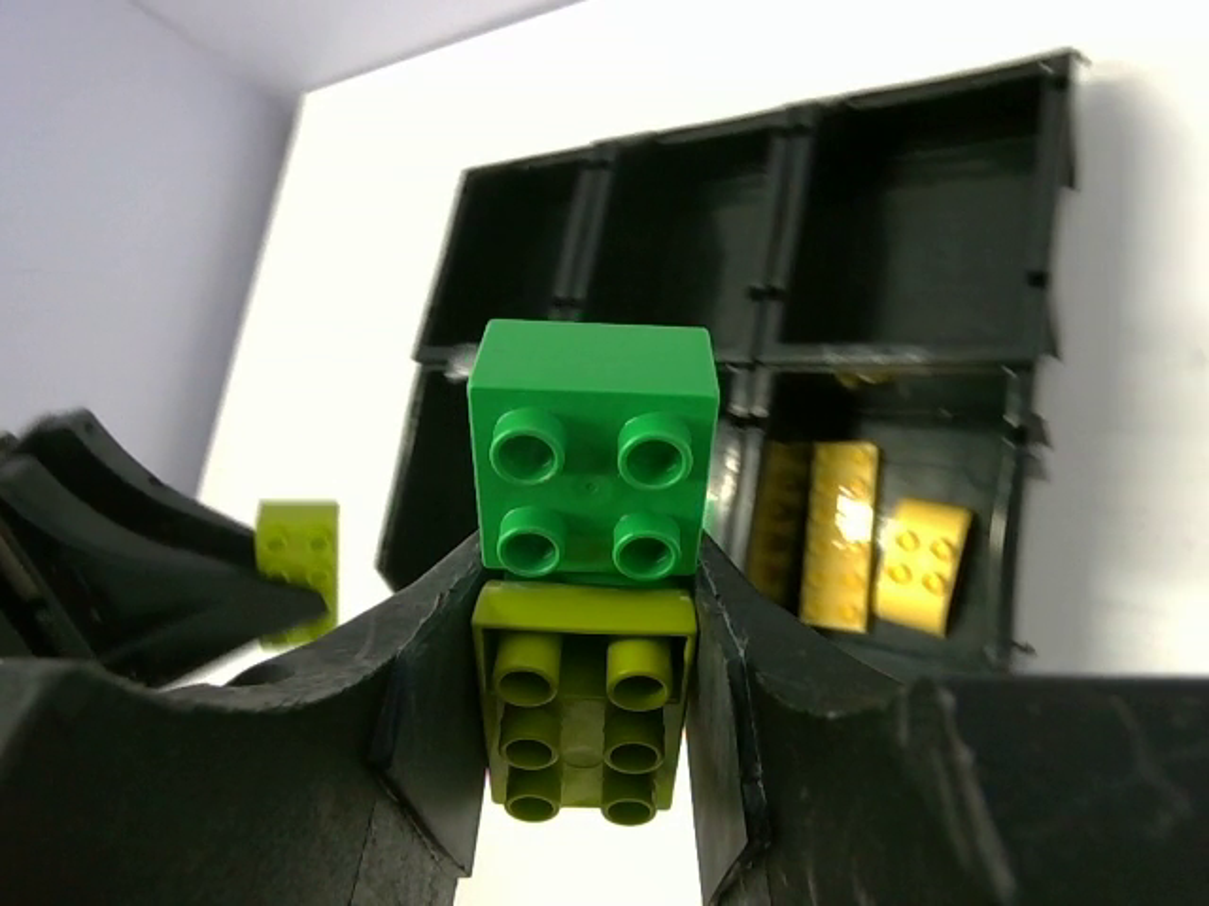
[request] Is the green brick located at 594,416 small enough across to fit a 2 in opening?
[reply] yes
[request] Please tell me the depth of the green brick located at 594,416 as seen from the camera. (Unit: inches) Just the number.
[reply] 4
